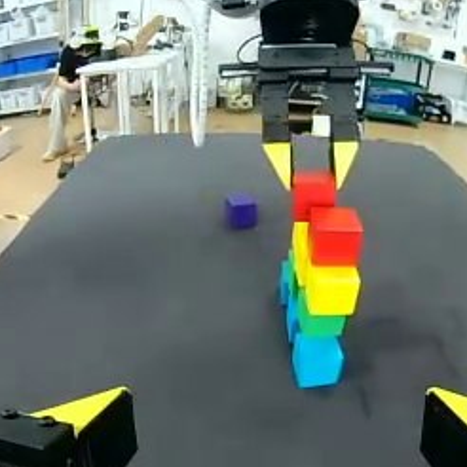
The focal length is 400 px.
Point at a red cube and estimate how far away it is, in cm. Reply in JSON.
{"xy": [338, 234], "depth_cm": 25.2}
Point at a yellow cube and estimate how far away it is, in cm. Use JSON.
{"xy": [333, 287], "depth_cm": 26.0}
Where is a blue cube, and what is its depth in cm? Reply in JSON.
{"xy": [316, 354], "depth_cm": 27.9}
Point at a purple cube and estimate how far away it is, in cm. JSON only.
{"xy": [240, 205], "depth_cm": 46.2}
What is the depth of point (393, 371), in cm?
30.8
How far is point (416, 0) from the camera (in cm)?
376.6
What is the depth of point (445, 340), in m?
0.340
